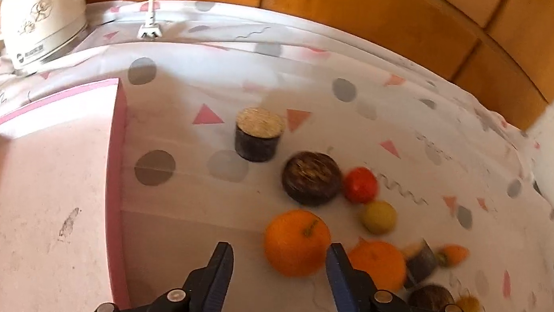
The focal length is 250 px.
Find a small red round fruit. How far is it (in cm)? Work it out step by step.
Pixel: (361, 184)
Endpoints: (361, 167), (361, 203)
Size in pixels = 203 − 167 = 36 px
True size ≈ 2.8 cm
Depth = focal length × true size / size in pixels = 250 × 2.8 / 36 = 19.4 cm
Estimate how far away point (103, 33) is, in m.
0.250
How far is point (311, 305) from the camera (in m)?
0.138
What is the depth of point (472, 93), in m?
0.384
